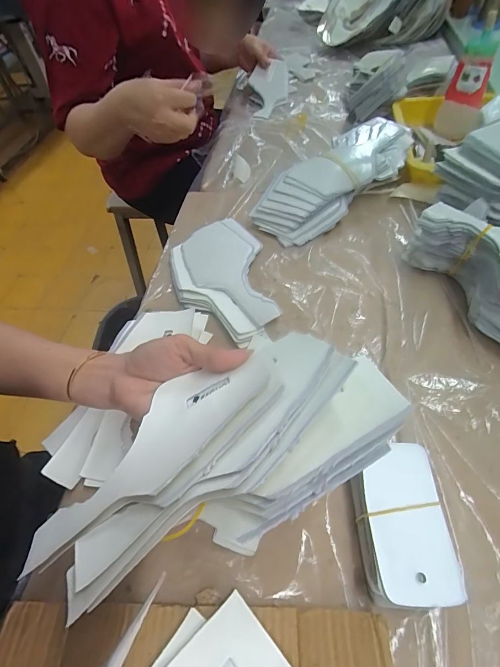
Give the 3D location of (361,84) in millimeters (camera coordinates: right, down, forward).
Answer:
(213, -476, 648)

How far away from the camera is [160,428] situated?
0.772 ft

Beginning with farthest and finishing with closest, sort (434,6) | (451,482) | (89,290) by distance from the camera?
(89,290), (434,6), (451,482)

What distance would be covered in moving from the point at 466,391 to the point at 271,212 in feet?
1.097

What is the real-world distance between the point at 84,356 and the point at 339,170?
420mm

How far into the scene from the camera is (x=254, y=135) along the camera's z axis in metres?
0.665

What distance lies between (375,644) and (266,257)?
39.8 centimetres

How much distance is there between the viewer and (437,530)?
0.804 feet

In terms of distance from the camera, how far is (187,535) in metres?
0.284

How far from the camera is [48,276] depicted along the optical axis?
1.515 m

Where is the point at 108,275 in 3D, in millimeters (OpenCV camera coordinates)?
(-615, -252, 1477)

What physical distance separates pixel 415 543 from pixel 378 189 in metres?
0.486

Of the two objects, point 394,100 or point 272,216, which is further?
point 394,100

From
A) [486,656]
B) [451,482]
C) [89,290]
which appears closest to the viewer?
[486,656]

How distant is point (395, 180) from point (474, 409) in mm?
373

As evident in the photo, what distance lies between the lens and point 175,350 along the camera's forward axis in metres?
0.258

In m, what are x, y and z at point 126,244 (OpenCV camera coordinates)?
(-0.390, -0.279, 1.066)

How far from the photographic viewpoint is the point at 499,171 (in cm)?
38.6

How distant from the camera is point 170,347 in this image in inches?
10.22

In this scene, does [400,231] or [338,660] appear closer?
[338,660]

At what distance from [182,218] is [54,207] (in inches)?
59.72

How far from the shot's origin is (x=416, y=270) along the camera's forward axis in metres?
0.428

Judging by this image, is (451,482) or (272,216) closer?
(451,482)
